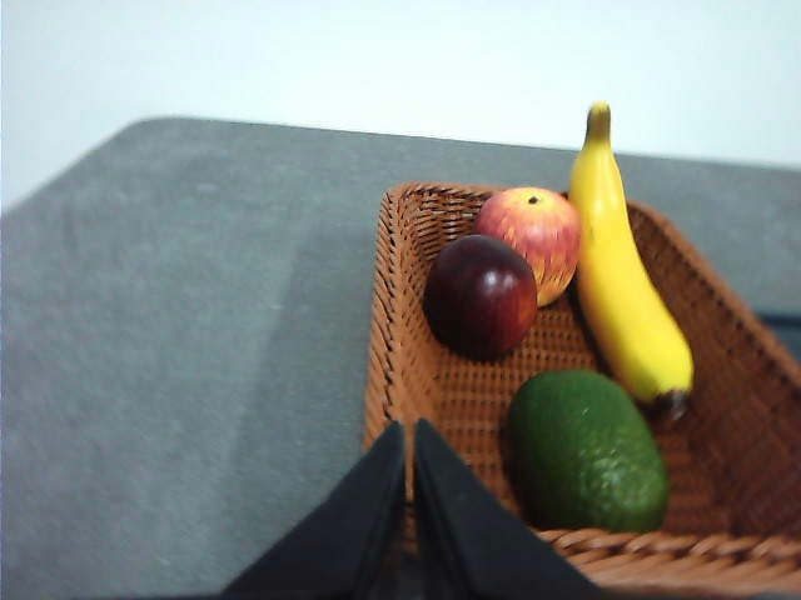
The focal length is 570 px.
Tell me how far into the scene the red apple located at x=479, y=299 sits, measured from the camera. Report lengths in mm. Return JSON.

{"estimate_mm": 295}

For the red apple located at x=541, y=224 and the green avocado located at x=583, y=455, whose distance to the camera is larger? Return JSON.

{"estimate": "red apple"}

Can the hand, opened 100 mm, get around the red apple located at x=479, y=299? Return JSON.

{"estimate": true}

